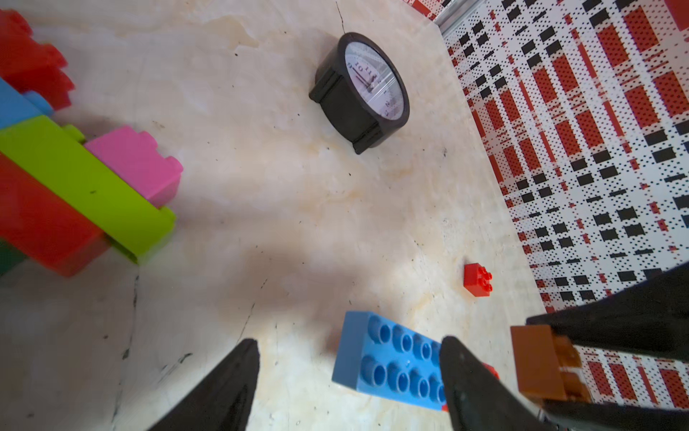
How far ahead of the fingertips is the partly built multicoloured block assembly located at (82, 198), measured along the gripper's pointing direction in inches? Leave out the unit.
Answer:
1.2
Quick one: gripper-relative move to the blue block located at (388, 360), all three components in inches? Leave out the unit. Count right and down and forward as positive.
Answer:
(0.8, 1.0, 0.5)
Measured only along the gripper's pointing direction, how far away from the fingertips is the black clock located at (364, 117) in inches? Leave out the unit.
Answer:
7.4
up/down in my cam frame to face the black clock
Answer:
up
